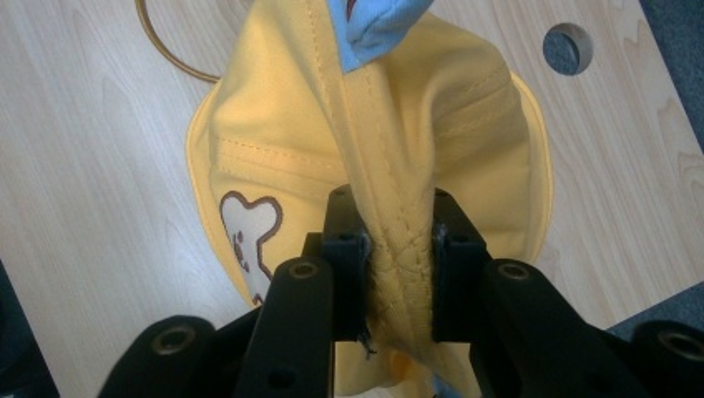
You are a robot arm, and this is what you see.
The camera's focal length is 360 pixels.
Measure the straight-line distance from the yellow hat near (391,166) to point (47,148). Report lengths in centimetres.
32.4 cm

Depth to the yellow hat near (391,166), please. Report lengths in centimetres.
8.2 cm

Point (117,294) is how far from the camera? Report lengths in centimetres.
28.9 cm

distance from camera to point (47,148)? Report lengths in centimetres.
28.5 cm

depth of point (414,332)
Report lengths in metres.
0.086 m

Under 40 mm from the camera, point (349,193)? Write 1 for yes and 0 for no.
0

